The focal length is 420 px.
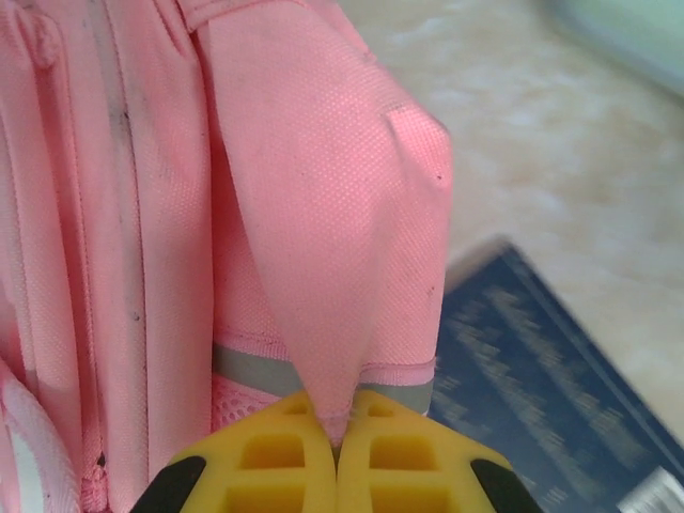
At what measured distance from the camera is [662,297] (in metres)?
0.244

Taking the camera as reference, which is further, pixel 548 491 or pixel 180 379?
pixel 548 491

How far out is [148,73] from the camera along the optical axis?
11.2 centimetres

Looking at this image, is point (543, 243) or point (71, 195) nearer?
point (71, 195)

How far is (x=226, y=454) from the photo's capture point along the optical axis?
65 millimetres

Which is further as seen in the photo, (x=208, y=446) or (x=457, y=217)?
(x=457, y=217)

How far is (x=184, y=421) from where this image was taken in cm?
12.1

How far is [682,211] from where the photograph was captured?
25.0cm

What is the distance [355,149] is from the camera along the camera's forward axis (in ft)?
0.279

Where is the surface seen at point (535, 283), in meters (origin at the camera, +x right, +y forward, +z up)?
(0.117, 0.245, -0.014)

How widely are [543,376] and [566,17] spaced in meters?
0.230

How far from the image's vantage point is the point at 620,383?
233 millimetres

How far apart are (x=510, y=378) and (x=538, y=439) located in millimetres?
35

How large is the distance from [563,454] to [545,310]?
78 mm

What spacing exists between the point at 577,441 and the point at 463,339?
3.22 inches

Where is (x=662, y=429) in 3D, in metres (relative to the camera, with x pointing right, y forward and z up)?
(0.180, 0.229, -0.093)

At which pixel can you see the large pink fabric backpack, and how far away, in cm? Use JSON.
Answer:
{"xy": [160, 214], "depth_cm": 11.3}

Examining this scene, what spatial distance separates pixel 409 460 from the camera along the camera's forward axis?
0.073 m
